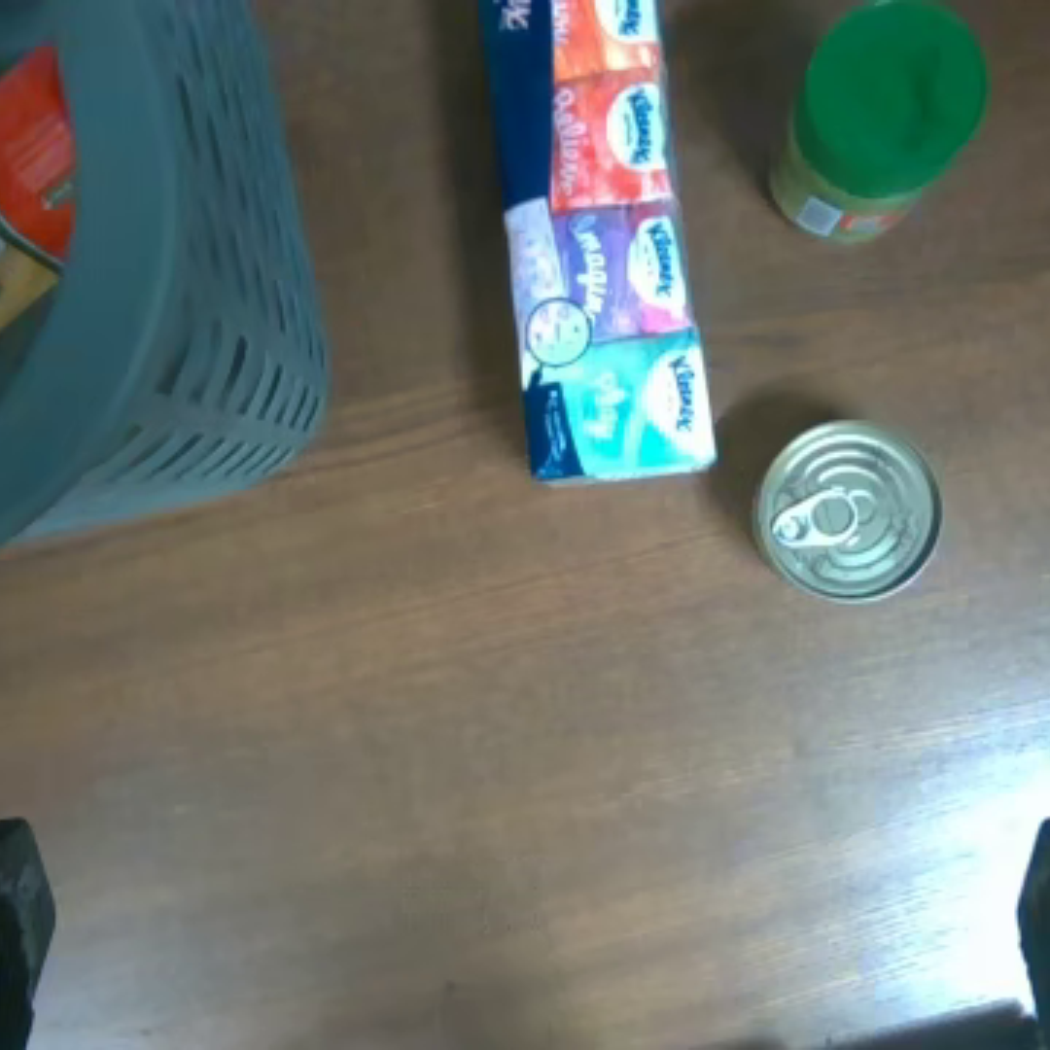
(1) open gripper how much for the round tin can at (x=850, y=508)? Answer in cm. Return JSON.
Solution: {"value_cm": 7.5}
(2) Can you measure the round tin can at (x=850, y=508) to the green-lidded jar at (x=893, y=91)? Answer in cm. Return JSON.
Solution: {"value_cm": 16.0}
